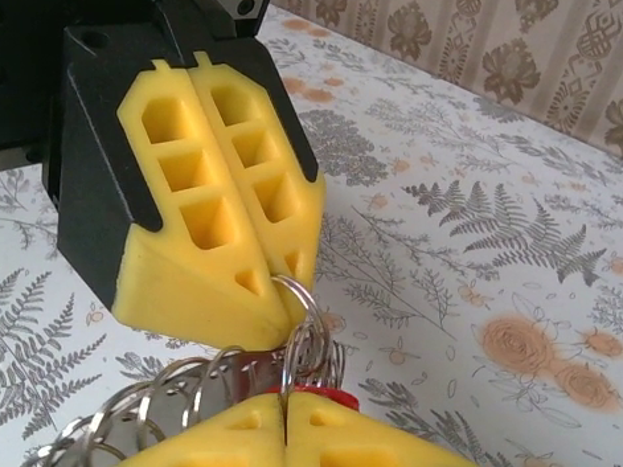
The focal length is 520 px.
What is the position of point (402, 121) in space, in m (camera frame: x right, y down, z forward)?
(0.092, -0.114, 0.529)

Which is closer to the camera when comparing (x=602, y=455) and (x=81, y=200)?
(x=81, y=200)

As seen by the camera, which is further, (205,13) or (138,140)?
(205,13)

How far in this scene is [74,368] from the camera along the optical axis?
0.29 m

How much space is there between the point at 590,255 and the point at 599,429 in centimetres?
14.8

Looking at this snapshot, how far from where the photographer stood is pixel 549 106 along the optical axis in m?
0.57

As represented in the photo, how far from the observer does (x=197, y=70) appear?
11.4 cm

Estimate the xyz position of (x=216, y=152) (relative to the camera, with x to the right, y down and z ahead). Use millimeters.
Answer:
(-21, -17, 110)

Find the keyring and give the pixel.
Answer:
[102, 435]

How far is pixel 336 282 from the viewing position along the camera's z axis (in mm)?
359

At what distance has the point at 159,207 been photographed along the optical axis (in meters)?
0.10

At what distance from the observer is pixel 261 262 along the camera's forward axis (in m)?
0.11

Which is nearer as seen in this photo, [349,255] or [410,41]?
[349,255]

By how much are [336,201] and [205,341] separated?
1.033ft

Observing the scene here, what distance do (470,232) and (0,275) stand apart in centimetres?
34.3

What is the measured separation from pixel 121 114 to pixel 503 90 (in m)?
0.57

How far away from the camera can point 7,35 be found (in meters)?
0.10

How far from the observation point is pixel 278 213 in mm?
124
